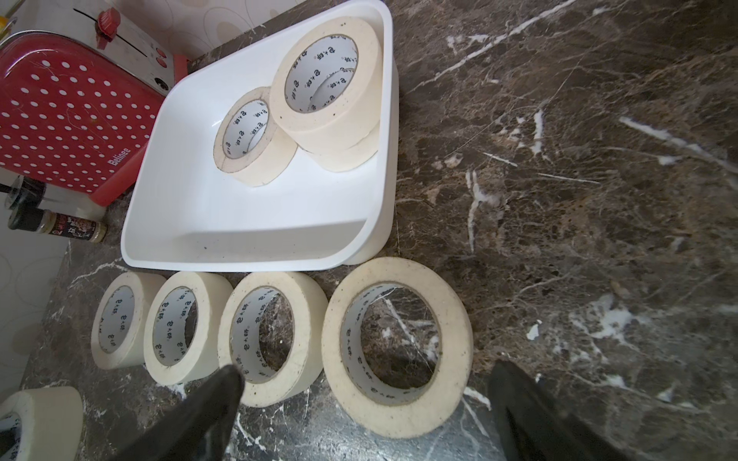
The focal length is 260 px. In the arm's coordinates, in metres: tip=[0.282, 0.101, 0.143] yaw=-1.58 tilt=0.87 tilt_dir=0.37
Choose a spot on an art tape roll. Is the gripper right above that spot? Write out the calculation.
Art tape roll: at (398, 413)
Spot straight below the gripper: (434, 347)
Error right in the image ≈ -0.022 m
Error up in the image ≈ -0.038 m
Image right, in the arm's axes = (cos(yaw), sin(yaw)) = (cos(-1.58), sin(-1.58)) = (-0.009, -1.000)
Image up, in the arm's axes = (-sin(yaw), cos(yaw)) = (1.000, -0.009)
Move = error right * image right + error up * image up = -0.022 * (-0.009, -1.000) + (-0.038) * (1.000, -0.009) = (-0.038, 0.022) m
Goal = tip + move = (0.282, 0.101) + (-0.038, 0.022) = (0.244, 0.123) m
Distance to move = sqrt((-0.038)^2 + 0.022^2) = 0.044 m
Lined up (within 0.02 m)? 0.044 >= 0.02, so no
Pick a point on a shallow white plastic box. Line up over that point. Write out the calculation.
Shallow white plastic box: at (313, 221)
Spot straight below the gripper: (434, 347)
Error right in the image ≈ -0.125 m
Error up in the image ≈ 0.117 m
Image right, in the arm's axes = (cos(yaw), sin(yaw)) = (cos(-1.58), sin(-1.58)) = (-0.009, -1.000)
Image up, in the arm's axes = (-sin(yaw), cos(yaw)) = (1.000, -0.009)
Move = error right * image right + error up * image up = -0.125 * (-0.009, -1.000) + 0.117 * (1.000, -0.009) = (0.118, 0.124) m
Goal = tip + move = (0.282, 0.101) + (0.118, 0.124) = (0.400, 0.225) m
Distance to move = sqrt(0.118^2 + 0.124^2) = 0.171 m
Lined up before the move (within 0.02 m)? 0.171 >= 0.02, so no
